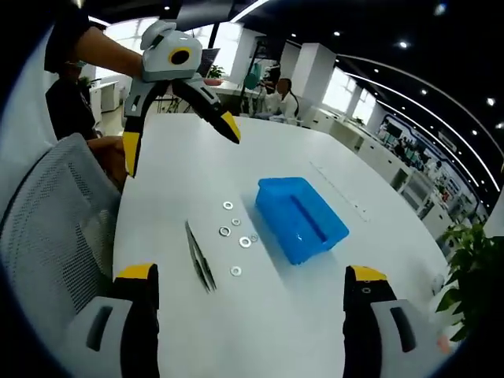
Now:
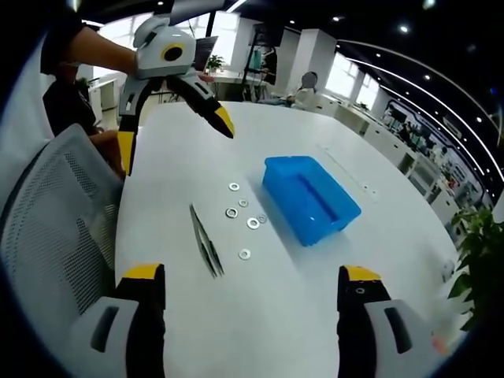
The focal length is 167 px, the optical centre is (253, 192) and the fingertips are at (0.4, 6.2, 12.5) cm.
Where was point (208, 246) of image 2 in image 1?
[202, 263]
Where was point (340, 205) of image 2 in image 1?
[329, 225]
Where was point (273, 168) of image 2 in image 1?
[266, 189]
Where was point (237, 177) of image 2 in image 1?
[231, 196]
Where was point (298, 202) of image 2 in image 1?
[288, 223]
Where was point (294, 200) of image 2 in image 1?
[285, 221]
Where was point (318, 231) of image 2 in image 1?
[307, 251]
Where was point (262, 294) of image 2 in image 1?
[252, 308]
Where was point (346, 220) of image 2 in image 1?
[334, 240]
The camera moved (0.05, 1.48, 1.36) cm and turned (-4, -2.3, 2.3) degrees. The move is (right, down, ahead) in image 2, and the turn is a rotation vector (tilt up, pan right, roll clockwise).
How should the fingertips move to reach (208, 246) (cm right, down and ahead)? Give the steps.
Same point in image 1: (202, 263)
Lens distortion: small
Without the rotation = (202, 263) rotated by (4, 2.3, -2.3) degrees = (213, 251)
Shift in x = 213 - 208 = 5 px, too small to triangulate
Depth ≈ 20.9 cm
Right of the camera ≈ -5.9 cm
Down from the camera ≈ 7.3 cm
From the fingertips = (right, down, depth) - fingertips = (-5.9, 7.3, 20.9) - (0.4, 6.2, 12.5) = (-6.3, 1.1, 8.4) cm
Between the fingers? no
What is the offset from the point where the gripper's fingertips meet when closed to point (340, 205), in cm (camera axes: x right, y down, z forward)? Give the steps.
Same point in image 1: (329, 225)
Lens distortion: small
Without the rotation = (329, 225) rotated by (4, 2.3, -2.3) degrees = (337, 210)
Shift in y = 210 - 205 = 5 px, too small to triangulate
Depth ≈ 28.7 cm
Right of the camera ≈ 16.7 cm
Down from the camera ≈ 2.4 cm
From the fingertips = (right, down, depth) - fingertips = (16.7, 2.4, 28.7) - (0.4, 6.2, 12.5) = (16.3, -3.8, 16.2) cm
Between the fingers? no
